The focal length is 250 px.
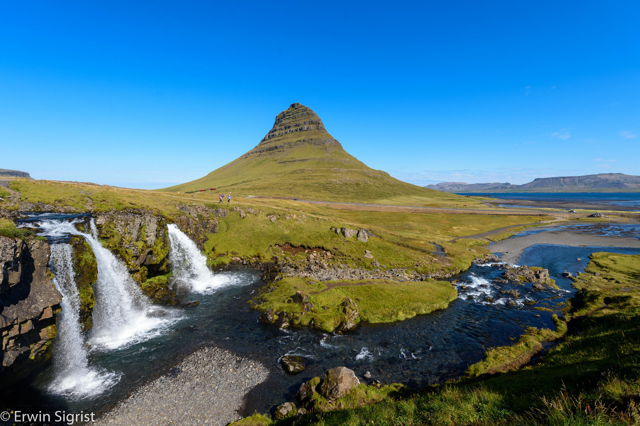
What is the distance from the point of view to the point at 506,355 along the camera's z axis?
86.6ft

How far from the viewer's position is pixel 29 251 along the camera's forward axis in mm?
27328

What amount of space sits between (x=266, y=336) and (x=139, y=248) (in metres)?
27.6

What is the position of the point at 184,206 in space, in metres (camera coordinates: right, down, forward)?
(-33.37, -1.60, 60.84)

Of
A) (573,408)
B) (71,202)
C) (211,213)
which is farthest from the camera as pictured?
(211,213)

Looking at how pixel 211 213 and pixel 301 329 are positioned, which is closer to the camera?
pixel 301 329

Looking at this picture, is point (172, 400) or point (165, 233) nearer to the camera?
point (172, 400)

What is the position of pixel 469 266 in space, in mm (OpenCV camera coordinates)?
(35743, 12873, 59156)

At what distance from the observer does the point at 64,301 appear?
94.2 feet

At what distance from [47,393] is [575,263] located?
98.3 metres

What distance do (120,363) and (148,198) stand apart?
43990 millimetres

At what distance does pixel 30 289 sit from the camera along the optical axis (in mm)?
25844

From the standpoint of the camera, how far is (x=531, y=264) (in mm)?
62719

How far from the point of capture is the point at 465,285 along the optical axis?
48.1 meters

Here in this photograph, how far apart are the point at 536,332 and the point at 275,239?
50.8 m

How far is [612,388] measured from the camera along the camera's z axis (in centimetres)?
1171

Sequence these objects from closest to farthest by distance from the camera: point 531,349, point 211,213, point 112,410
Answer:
point 112,410 < point 531,349 < point 211,213

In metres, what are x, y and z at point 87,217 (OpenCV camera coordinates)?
(-37.83, 0.74, 40.22)

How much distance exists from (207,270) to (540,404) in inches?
1993

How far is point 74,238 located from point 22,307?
11.6 meters

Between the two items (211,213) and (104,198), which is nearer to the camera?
(104,198)

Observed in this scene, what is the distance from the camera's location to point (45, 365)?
24359 mm

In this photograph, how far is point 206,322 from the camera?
33.5 meters
